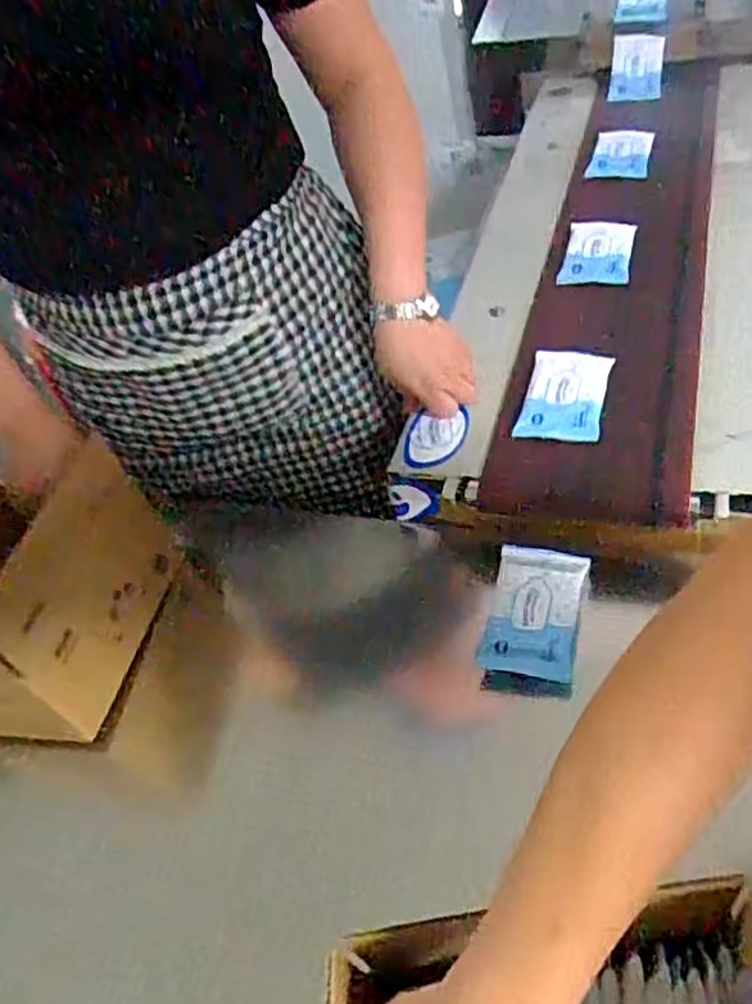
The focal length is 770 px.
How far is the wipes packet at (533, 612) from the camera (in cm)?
73.3
